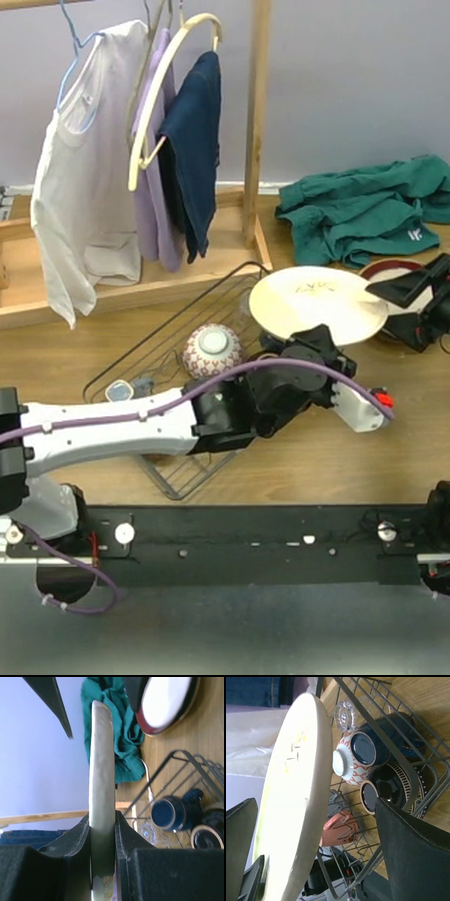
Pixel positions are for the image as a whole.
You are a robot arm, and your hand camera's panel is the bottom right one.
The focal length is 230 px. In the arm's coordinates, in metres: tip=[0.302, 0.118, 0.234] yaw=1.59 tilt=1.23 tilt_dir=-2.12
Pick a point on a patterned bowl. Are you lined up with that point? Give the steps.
Patterned bowl: pixel (347, 760)
Where the gripper would land if it went straight down: (322, 800)
Offset right in the image ≈ -0.221 m (measured in the arm's xy plane; from this camera angle, the point appears right of the landing spot)
Offset up in the image ≈ -0.050 m (measured in the arm's xy plane; from this camera angle, the point appears above the landing spot)
Image right, in the arm's axes = (cos(yaw), sin(yaw)) = (cos(1.59), sin(1.59)) = (-0.019, 1.000)
Image up, in the arm's axes = (-sin(yaw), cos(yaw)) = (-1.000, -0.019)
Move = offset right * image right + offset up * image up = -0.221 * (-0.019, 1.000) + (-0.050) * (-1.000, -0.019) = (0.054, -0.220) m
Target = tip + move = (0.302, 0.118) + (0.054, -0.220) = (0.356, -0.102) m
Distance to move = sqrt(0.054^2 + (-0.220)^2) = 0.227 m
Lined up (within 0.02 m)? 0.227 >= 0.02, so no
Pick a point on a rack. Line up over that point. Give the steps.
Rack: pixel (428, 744)
Where the gripper would land if it went straight down: (322, 800)
Offset right in the image ≈ -0.066 m (measured in the arm's xy plane; from this camera angle, the point appears right of the landing spot)
Offset up in the image ≈ 0.008 m
Image right, in the arm's axes = (cos(yaw), sin(yaw)) = (cos(1.59), sin(1.59)) = (-0.019, 1.000)
Image up, in the arm's axes = (-sin(yaw), cos(yaw)) = (-1.000, -0.019)
Move = offset right * image right + offset up * image up = -0.066 * (-0.019, 1.000) + 0.008 * (-1.000, -0.019) = (-0.007, -0.066) m
Target = tip + move = (0.302, 0.118) + (-0.007, -0.066) = (0.295, 0.052) m
Distance to move = sqrt((-0.007)^2 + (-0.066)^2) = 0.066 m
Lined up already (within 0.02 m)? 0.066 >= 0.02, so no
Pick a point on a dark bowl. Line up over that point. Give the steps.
Dark bowl: pixel (402, 783)
Where the gripper would land if it went straight down: (322, 800)
Offset right in the image ≈ -0.097 m (measured in the arm's xy plane; from this camera angle, the point appears right of the landing spot)
Offset up in the image ≈ -0.051 m (measured in the arm's xy plane; from this camera angle, the point appears above the landing spot)
Image right, in the arm's axes = (cos(yaw), sin(yaw)) = (cos(1.59), sin(1.59)) = (-0.019, 1.000)
Image up, in the arm's axes = (-sin(yaw), cos(yaw)) = (-1.000, -0.019)
Move = offset right * image right + offset up * image up = -0.097 * (-0.019, 1.000) + (-0.051) * (-1.000, -0.019) = (0.053, -0.096) m
Target = tip + move = (0.302, 0.118) + (0.053, -0.096) = (0.355, 0.022) m
Distance to move = sqrt(0.053^2 + (-0.096)^2) = 0.110 m
Lined up already (within 0.02 m)? 0.110 >= 0.02, so no
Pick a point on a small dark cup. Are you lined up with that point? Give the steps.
Small dark cup: pixel (371, 796)
Where the gripper would land if it went straight down: (322, 800)
Offset right in the image ≈ -0.130 m (measured in the arm's xy plane; from this camera angle, the point appears right of the landing spot)
Offset up in the image ≈ -0.080 m
Image right, in the arm's axes = (cos(yaw), sin(yaw)) = (cos(1.59), sin(1.59)) = (-0.019, 1.000)
Image up, in the arm's axes = (-sin(yaw), cos(yaw)) = (-1.000, -0.019)
Move = offset right * image right + offset up * image up = -0.130 * (-0.019, 1.000) + (-0.080) * (-1.000, -0.019) = (0.082, -0.128) m
Target = tip + move = (0.302, 0.118) + (0.082, -0.128) = (0.384, -0.010) m
Distance to move = sqrt(0.082^2 + (-0.128)^2) = 0.152 m
Lined up (within 0.02 m)? 0.152 >= 0.02, so no
